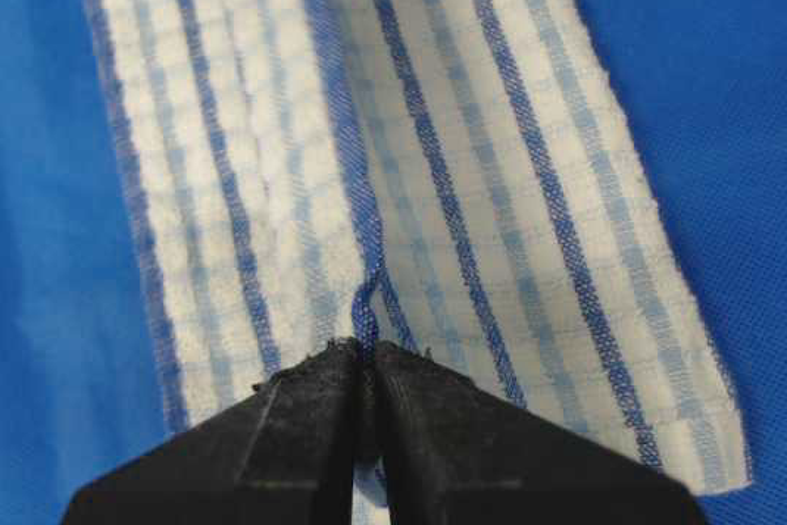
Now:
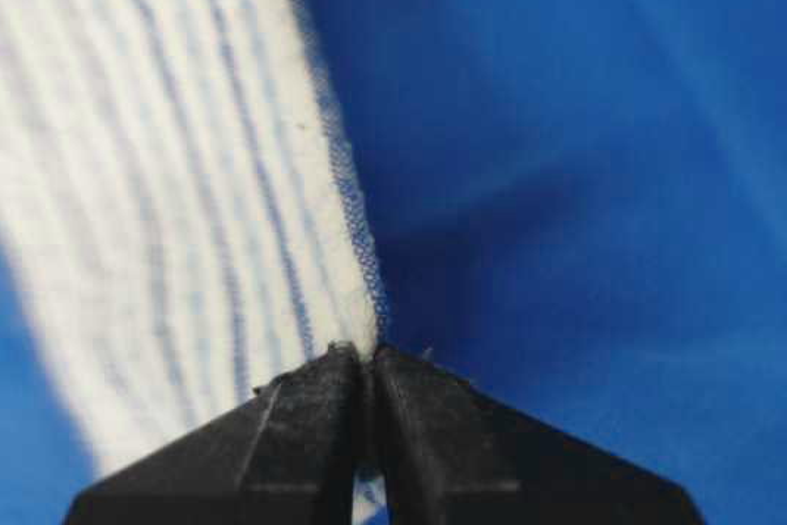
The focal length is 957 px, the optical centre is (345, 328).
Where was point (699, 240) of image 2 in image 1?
out of view
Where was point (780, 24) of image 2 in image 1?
out of view
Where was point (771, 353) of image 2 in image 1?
out of view
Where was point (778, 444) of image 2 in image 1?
out of view
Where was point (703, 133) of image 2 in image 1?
out of view
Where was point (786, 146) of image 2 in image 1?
out of view
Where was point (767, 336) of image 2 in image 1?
out of view
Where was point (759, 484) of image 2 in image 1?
out of view
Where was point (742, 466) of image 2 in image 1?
out of view
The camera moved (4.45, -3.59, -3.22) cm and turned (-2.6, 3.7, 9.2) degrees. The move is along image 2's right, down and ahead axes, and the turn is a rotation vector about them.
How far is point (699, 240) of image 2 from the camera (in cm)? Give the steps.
Same point in image 1: out of view, so can't triangulate
Estimated depth ≈ 27.1 cm
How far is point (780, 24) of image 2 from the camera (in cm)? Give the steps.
Same point in image 1: out of view, so can't triangulate
Estimated depth ≈ 28.0 cm
